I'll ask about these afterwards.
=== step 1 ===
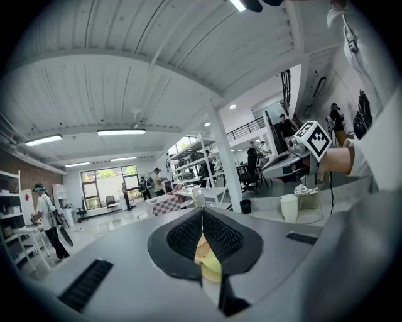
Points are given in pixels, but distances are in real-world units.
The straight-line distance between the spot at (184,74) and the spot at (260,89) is 6.90 m.
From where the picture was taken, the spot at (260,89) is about 5.09 m away.
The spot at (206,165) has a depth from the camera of 1.97 m.
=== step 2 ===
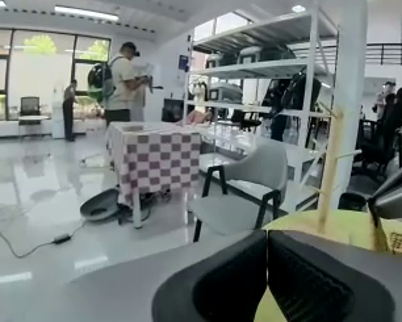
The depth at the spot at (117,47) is 4.62 m.
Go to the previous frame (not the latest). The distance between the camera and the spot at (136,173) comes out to 4.88 m.
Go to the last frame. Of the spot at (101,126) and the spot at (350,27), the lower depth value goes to the spot at (350,27).
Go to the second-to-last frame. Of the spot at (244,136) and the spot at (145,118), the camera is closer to the spot at (145,118).
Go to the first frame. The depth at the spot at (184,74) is 1.25 m.
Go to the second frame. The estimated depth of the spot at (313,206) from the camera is 1.82 m.
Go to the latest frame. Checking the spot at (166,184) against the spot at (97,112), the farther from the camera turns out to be the spot at (97,112).
